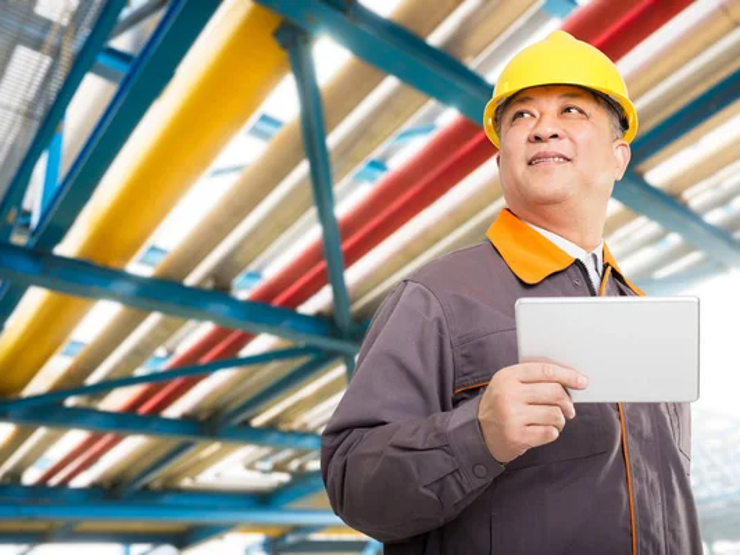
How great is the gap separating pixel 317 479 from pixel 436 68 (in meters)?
9.45

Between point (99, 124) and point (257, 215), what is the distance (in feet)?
5.29

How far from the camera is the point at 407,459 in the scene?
3.98 ft

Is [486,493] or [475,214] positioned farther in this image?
[475,214]

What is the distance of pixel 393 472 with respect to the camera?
1.22 meters

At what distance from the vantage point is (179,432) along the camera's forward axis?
9.15 meters

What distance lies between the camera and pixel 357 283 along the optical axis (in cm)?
656

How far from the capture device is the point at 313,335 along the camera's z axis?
6303mm

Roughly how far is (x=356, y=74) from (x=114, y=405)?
20.4 feet

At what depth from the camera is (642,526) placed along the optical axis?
1359 mm

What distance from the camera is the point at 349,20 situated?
11.8 ft

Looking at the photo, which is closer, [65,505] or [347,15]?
[347,15]

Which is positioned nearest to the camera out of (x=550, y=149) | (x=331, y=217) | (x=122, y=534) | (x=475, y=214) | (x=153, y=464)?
(x=550, y=149)

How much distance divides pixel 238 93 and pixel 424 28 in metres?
1.04

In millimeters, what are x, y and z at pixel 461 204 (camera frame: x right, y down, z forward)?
(672, -535, 5523)

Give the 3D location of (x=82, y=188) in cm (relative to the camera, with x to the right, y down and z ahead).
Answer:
(-172, -53, 448)

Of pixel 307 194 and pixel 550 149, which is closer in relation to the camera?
pixel 550 149

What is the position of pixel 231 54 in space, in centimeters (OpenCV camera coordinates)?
(-71, -114, 386)

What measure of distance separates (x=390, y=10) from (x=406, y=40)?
0.25 m

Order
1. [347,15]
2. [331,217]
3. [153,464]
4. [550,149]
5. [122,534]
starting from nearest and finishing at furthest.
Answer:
[550,149]
[347,15]
[331,217]
[153,464]
[122,534]

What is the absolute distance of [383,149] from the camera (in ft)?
17.5

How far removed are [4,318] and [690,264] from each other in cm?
570

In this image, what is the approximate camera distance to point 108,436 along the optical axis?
999 cm
